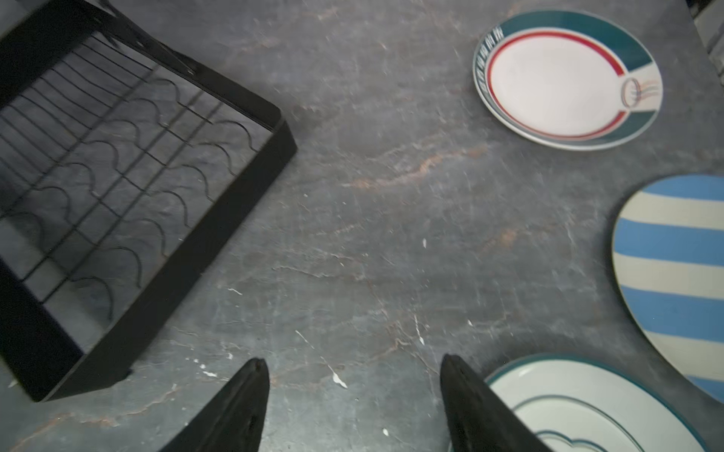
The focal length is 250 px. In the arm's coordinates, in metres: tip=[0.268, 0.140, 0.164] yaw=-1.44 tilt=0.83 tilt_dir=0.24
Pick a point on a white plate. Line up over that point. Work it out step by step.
White plate: pixel (587, 403)
Spot straight below the gripper: (371, 343)
Gap right in the picture ≈ 0.177 m
Gap up in the picture ≈ -0.043 m
Picture right, in the arm's axes = (cos(yaw), sin(yaw)) = (cos(-1.44), sin(-1.44)) = (0.130, -0.991)
Picture up, in the arm's axes = (-sin(yaw), cos(yaw)) = (0.991, 0.130)
Move = gap right * picture right + gap up * picture up = 0.177 * (0.130, -0.991) + (-0.043) * (0.991, 0.130) = (-0.020, -0.181) m
New position = tip + move = (0.268, 0.140) + (-0.020, -0.181) = (0.248, -0.041) m
Distance to move = sqrt((-0.020)^2 + (-0.181)^2) = 0.182 m
Lined up already (within 0.02 m)? 0.182 >= 0.02, so no
